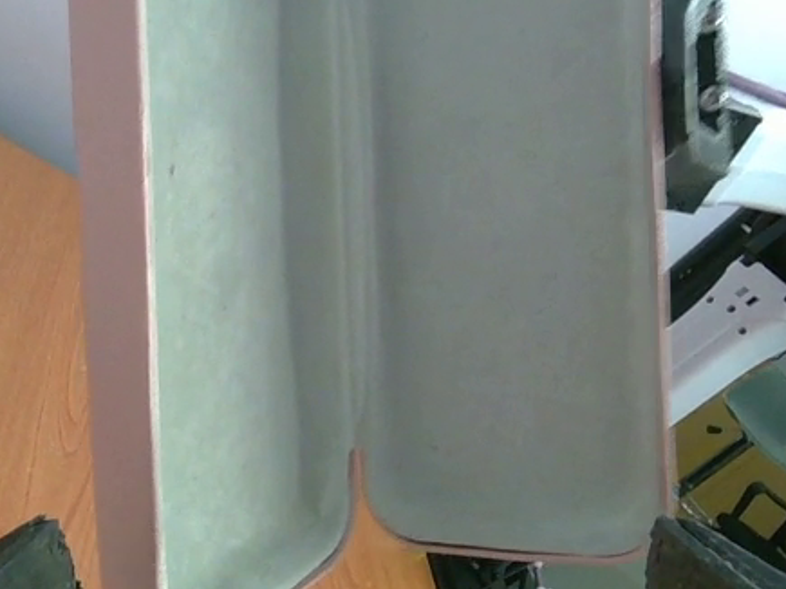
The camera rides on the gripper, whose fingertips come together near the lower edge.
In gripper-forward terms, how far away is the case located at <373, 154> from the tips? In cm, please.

10.1

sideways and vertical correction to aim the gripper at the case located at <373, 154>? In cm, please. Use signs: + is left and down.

(-0.4, -3.2)

